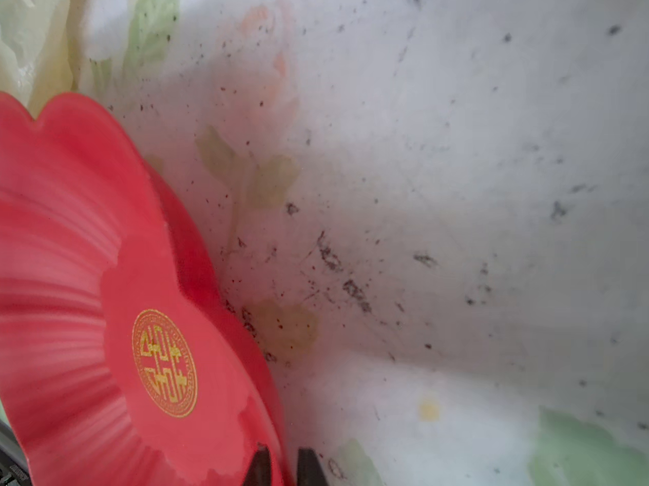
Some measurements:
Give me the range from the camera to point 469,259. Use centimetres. 10.8cm
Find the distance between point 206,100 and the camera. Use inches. 5.7in
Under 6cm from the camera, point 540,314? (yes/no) no
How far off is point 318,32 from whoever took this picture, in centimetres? 11.9cm
